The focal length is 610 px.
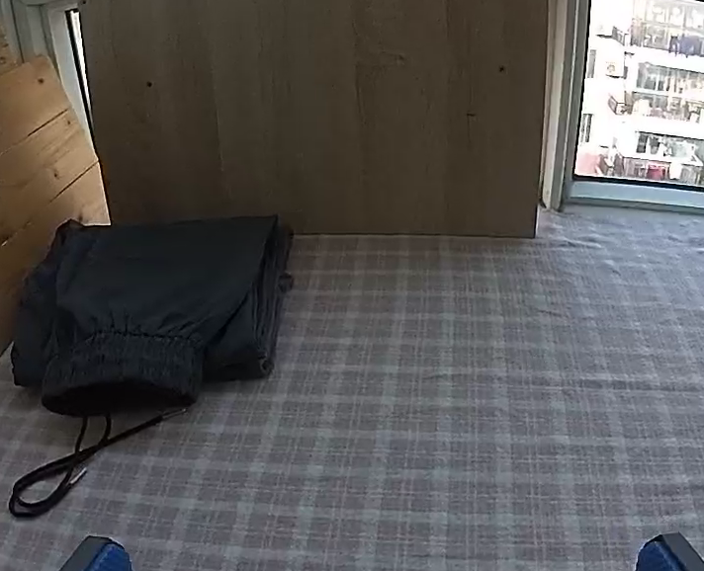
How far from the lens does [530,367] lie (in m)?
0.526

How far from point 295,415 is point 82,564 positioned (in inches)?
16.14

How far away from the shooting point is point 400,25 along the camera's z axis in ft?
2.055

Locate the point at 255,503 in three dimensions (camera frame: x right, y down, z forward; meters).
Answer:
(-0.073, 0.159, 0.424)

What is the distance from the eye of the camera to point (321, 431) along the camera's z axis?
481mm

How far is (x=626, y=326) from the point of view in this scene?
22.36 inches

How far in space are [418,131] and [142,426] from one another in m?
0.434

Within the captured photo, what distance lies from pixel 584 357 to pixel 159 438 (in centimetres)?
38.9

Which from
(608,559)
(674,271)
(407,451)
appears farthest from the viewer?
(674,271)

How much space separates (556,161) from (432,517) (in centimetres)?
52.3

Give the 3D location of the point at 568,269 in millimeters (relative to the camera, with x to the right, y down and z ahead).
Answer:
(244, -22, 659)

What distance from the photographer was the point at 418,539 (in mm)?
390

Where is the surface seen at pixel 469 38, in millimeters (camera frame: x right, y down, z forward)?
(124, -276, 623)

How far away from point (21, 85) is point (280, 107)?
353 mm

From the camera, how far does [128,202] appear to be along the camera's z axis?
760 mm

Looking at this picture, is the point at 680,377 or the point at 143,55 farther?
the point at 143,55

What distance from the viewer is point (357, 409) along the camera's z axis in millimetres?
498

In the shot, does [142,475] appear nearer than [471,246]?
Yes

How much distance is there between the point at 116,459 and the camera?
46.3 centimetres

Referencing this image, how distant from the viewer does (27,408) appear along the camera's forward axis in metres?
0.522

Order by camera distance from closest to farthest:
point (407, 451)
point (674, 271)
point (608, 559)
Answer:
point (608, 559)
point (407, 451)
point (674, 271)

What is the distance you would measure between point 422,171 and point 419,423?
0.330 m

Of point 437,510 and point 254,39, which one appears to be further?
point 254,39
